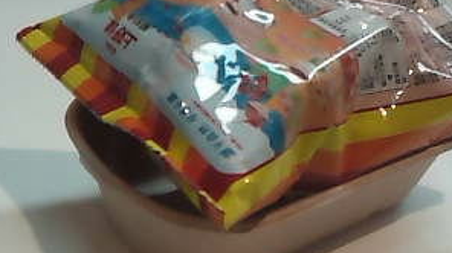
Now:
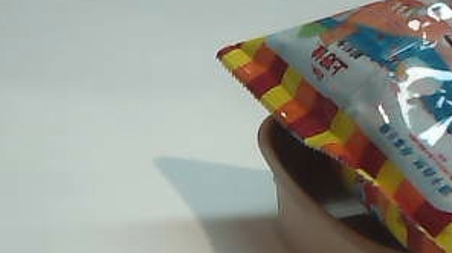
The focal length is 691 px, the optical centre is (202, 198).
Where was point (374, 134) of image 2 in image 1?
[163, 105]
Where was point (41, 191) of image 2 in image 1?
out of view
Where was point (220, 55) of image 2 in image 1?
[19, 37]
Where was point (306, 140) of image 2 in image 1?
[103, 117]
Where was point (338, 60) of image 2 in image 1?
[128, 33]
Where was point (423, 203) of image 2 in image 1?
[207, 167]
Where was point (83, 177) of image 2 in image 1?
out of view
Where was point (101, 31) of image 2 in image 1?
out of view
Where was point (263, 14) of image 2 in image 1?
out of view
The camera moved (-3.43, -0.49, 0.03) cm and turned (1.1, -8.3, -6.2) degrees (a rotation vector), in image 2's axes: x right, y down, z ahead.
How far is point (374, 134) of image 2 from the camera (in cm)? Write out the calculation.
Same point in image 1: (163, 105)
Lens distortion: small
Without the rotation = (163, 105) rotated by (-1.1, 8.3, 6.2) degrees = (273, 120)
Disparity in x = 273 - 374 = -101 px
Pixels from centre = 273 - 202 = 71 px
Depth = (focal length * move right - pixels from centre * move ahead) / disparity = (691 * (-3.43) - 71 * 0.03) / (-101) = (-2370.13 - 2.13) / (-101) = -2372.26 / (-101) = 23.5 cm
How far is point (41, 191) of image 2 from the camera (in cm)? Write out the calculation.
Same point in image 1: out of view, so can't triangulate
Estimated depth ≈ 32.6 cm
